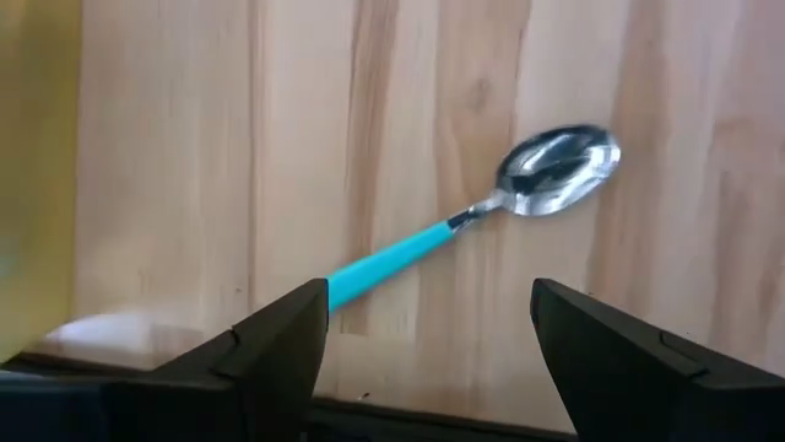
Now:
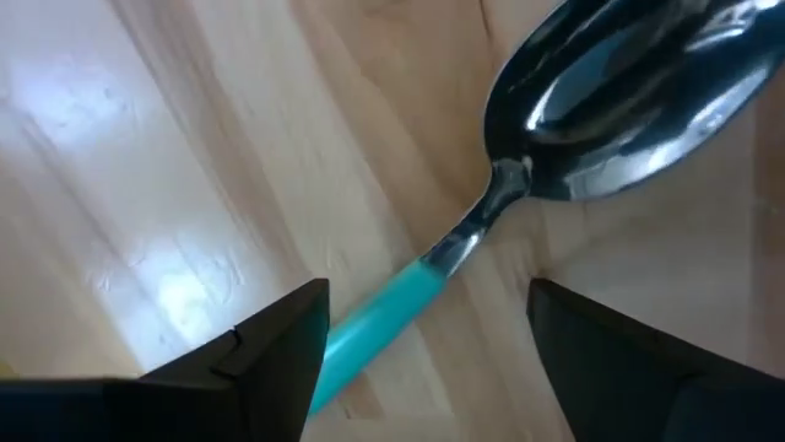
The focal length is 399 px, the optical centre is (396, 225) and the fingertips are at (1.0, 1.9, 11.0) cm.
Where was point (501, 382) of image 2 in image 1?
[452, 320]
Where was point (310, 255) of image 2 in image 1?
[378, 208]
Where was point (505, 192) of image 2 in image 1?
[494, 204]
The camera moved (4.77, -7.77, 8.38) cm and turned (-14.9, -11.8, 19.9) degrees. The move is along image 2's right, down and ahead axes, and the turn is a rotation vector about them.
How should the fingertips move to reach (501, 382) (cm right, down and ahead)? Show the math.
Same point in image 1: (452, 320)
Lens distortion: small
Without the rotation = (452, 320) rotated by (14.9, 11.8, -19.9) degrees = (549, 178)
Disparity in y = 178 − 382 = -204 px
Pixels from centre = 178 − 225 = -47 px
Depth = (focal length × move down − pixels from centre × move ahead) / disparity = (399 × (-7.77) − (-47) × 8.38) / (-204) = (-3100.23 − (-393.86)) / (-204) = -2706.37 / (-204) = 13.3 cm
Right of the camera = (x − centre x) × depth / focal length = (501 − 396) × 13.3 / 399 = 3.5 cm
Down from the camera = (y − centre y) × depth / focal length = (382 − 225) × 13.3 / 399 = 5.2 cm
From the fingertips = (right, down, depth) − fingertips = (3.5, 5.2, 13.3) − (1.0, 1.9, 11.0) = (2.5, 3.3, 2.3) cm
Between the fingers? no
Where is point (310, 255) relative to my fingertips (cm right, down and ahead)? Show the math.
Same point in image 1: (378, 208)
Lens distortion: small
Without the rotation = (378, 208) rotated by (14.9, 11.8, -19.9) degrees = (437, 94)
Disparity in y = 94 − 255 = -161 px
Pixels from centre = 94 − 225 = -131 px
Depth = (focal length × move down − pixels from centre × move ahead) / disparity = (399 × (-7.77) − (-131) × 8.38) / (-161) = (-3100.23 − (-1097.78)) / (-161) = -2002.45 / (-161) = 12.4 cm
Right of the camera = (x − centre x) × depth / focal length = (310 − 396) × 12.4 / 399 = -2.7 cm
Down from the camera = (y − centre y) × depth / focal length = (255 − 225) × 12.4 / 399 = 0.9 cm
From the fingertips = (right, down, depth) − fingertips = (-2.7, 0.9, 12.4) − (1.0, 1.9, 11.0) = (-3.7, -1.0, 1.4) cm
Between the fingers? no
